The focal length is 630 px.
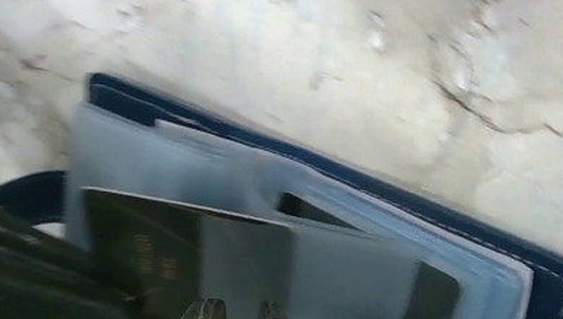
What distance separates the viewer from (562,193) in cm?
13.3

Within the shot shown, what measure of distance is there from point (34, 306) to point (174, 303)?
3.7cm

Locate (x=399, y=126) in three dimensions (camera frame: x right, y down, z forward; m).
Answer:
(0.028, -0.007, 0.153)

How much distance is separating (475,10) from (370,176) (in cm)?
4.5

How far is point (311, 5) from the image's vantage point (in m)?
0.163

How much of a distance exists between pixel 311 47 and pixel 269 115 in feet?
0.074

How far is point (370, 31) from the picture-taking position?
0.154 meters

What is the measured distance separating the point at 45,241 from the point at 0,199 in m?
0.055

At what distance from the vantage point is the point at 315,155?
6.65 inches

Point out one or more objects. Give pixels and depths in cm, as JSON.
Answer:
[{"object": "holder", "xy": [544, 303], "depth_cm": 13.6}]

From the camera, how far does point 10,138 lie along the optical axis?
0.256 metres

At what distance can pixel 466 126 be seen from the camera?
0.144m

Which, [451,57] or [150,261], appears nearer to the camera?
[451,57]

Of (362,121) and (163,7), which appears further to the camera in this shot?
(163,7)

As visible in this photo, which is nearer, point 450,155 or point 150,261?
point 450,155

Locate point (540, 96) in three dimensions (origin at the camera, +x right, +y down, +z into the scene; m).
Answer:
(0.053, -0.013, 0.134)

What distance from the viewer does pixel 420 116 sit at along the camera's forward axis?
15.0 centimetres

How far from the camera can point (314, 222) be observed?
15.2 centimetres
